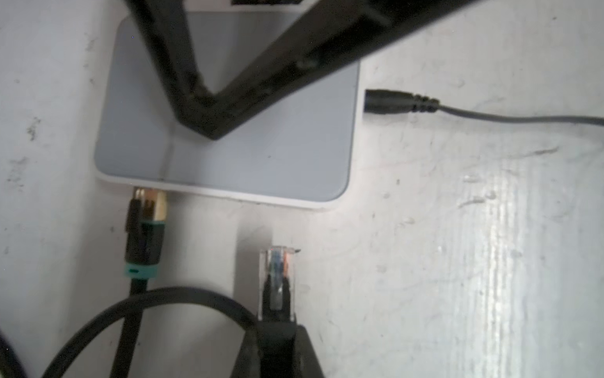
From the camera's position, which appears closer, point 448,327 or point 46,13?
point 448,327

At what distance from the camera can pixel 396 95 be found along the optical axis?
0.107 meters

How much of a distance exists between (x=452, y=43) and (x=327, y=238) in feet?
0.296

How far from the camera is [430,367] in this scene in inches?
3.99

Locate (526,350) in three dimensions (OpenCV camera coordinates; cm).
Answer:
(7.7, 5.2, 10.1)

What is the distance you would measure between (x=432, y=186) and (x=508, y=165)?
0.091ft

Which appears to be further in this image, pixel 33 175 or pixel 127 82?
pixel 33 175

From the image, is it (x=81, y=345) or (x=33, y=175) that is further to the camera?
(x=33, y=175)

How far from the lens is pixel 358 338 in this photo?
103mm

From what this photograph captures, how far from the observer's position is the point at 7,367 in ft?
0.345

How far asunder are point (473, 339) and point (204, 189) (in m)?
0.109

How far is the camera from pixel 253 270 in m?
0.108

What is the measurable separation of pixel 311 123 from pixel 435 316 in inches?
3.16

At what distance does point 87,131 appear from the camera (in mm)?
121

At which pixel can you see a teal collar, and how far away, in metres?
(141, 270), 0.098 metres

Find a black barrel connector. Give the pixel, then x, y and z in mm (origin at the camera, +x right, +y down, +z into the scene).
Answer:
(396, 101), at (36, -32, 107)

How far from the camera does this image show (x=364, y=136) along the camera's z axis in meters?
0.112

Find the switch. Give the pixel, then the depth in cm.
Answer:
(225, 153), 9.2 cm

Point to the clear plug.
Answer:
[278, 271]

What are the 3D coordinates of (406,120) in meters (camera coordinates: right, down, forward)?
(0.041, -0.026, 0.112)

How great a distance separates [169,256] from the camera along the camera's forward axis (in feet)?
0.363
